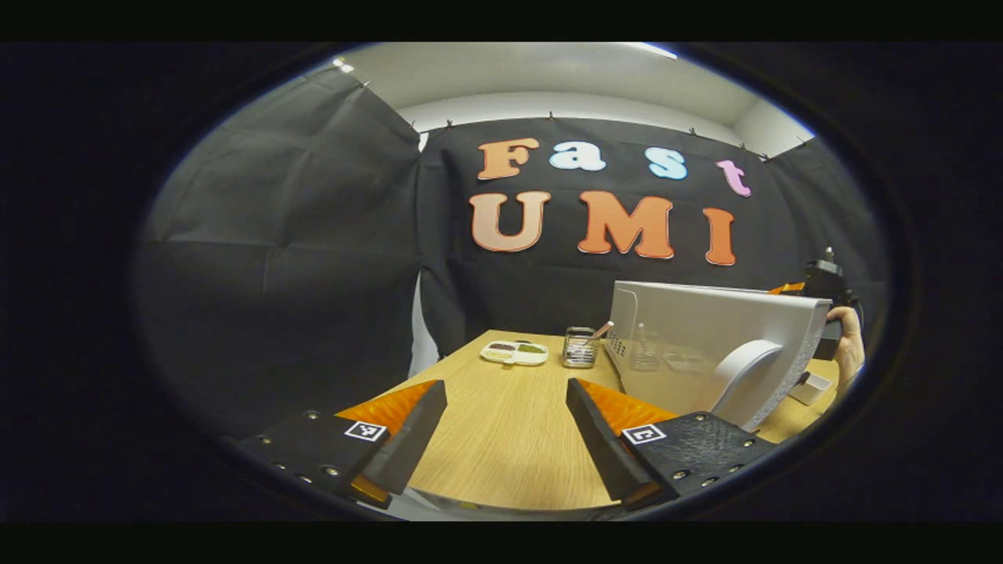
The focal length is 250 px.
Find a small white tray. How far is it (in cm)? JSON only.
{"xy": [510, 357], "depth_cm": 58.1}
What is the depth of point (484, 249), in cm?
100.2
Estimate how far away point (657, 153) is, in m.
0.794
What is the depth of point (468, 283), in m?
1.036
